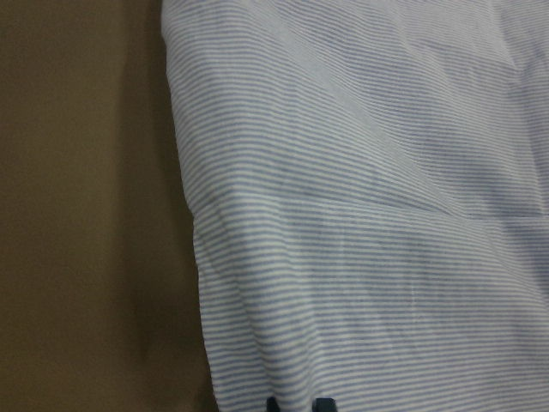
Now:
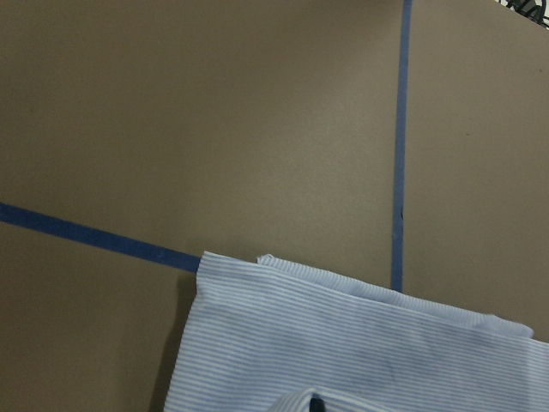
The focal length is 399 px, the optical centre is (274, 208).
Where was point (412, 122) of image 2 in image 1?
out of view
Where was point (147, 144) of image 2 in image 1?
out of view
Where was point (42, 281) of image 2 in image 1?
out of view
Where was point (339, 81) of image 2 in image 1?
out of view
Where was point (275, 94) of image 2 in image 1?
out of view
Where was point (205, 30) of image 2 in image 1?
out of view
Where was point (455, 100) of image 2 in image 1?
out of view
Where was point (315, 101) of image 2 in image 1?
out of view
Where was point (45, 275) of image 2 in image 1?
out of view
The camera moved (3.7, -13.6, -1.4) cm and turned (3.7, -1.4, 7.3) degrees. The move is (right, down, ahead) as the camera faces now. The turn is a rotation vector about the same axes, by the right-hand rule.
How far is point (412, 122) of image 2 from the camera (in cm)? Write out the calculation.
Match in image 1: out of view, so can't triangulate
Estimated depth: about 35.4 cm
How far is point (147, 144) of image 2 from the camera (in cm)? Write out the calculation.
Match in image 1: out of view, so can't triangulate
Estimated depth: about 26.2 cm
